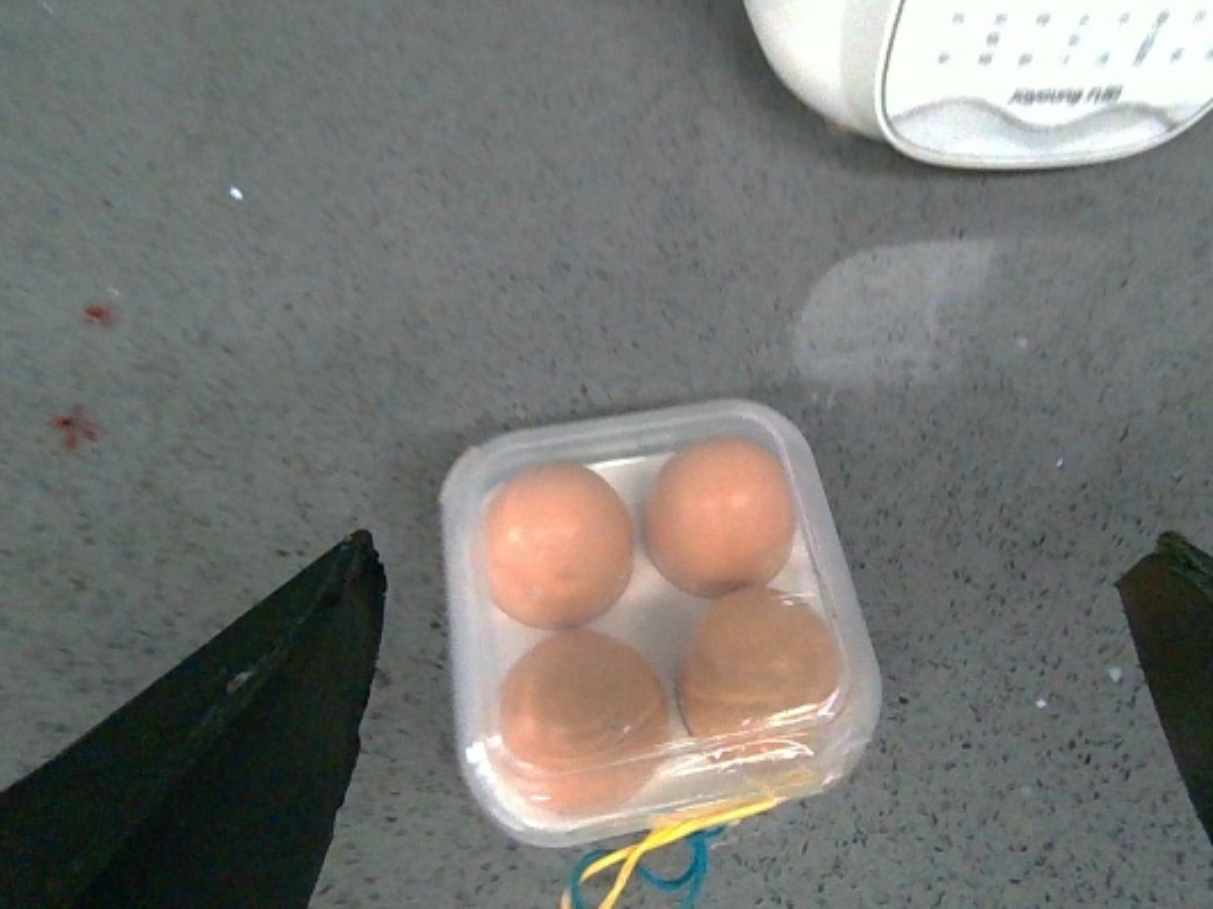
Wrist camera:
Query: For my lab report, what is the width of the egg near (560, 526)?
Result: Around 0.037 meters
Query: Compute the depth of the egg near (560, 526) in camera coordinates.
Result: Around 0.224 meters
